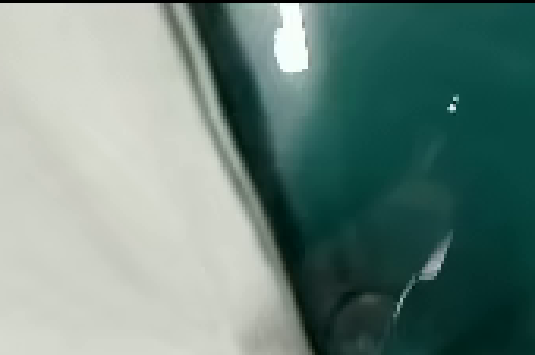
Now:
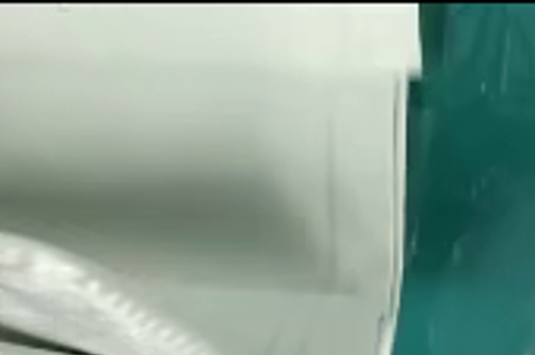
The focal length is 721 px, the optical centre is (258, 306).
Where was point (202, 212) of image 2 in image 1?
out of view
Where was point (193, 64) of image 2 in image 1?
out of view
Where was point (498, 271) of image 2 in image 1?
out of view
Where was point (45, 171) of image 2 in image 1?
out of view
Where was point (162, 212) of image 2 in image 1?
out of view
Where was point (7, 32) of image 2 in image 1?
out of view
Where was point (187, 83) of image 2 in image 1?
out of view
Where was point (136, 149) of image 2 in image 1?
out of view
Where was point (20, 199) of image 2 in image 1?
out of view
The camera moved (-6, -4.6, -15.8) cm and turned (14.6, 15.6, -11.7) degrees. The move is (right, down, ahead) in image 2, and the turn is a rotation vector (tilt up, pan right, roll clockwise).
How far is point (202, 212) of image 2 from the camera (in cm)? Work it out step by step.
Match in image 1: out of view, so can't triangulate
Estimated depth ≈ 24.2 cm
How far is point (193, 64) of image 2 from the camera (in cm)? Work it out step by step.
Match in image 1: out of view, so can't triangulate
Estimated depth ≈ 22.5 cm
